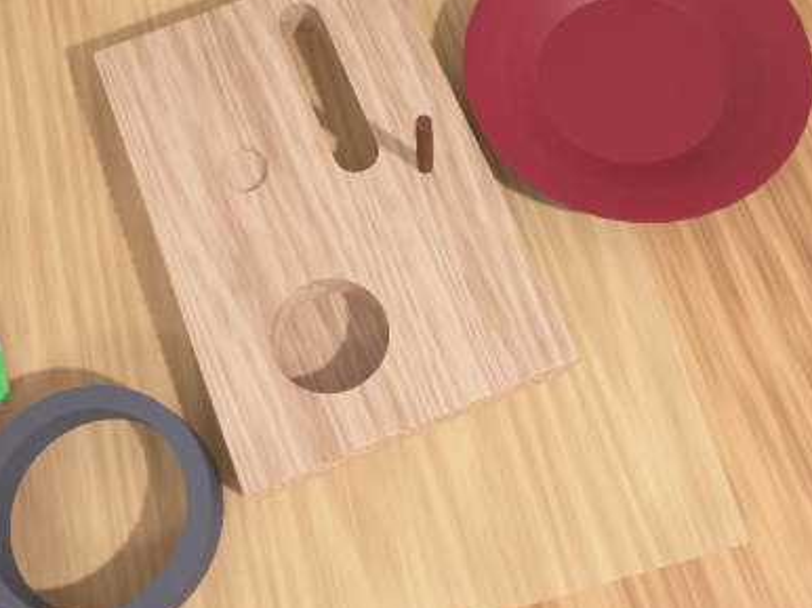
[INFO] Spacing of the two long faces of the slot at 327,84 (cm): 2.0
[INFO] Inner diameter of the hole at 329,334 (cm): 4.7
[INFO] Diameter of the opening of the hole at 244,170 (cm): 2.0
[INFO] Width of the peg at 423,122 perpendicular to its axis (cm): 0.7
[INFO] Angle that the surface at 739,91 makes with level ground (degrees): 28
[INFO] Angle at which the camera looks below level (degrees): 73
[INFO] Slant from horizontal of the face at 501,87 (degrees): 23
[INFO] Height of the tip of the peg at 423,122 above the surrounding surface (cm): 4.0
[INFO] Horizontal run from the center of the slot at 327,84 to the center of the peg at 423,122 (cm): 5.8
